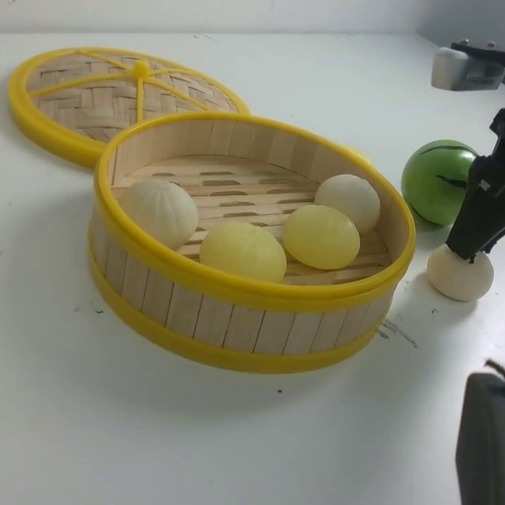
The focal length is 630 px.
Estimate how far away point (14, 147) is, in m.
0.513
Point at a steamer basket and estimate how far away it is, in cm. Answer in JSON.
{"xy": [249, 163], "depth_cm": 53.0}
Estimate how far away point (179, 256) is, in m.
0.354
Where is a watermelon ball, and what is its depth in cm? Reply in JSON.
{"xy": [436, 170], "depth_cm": 54.5}
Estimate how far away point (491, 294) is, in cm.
52.5
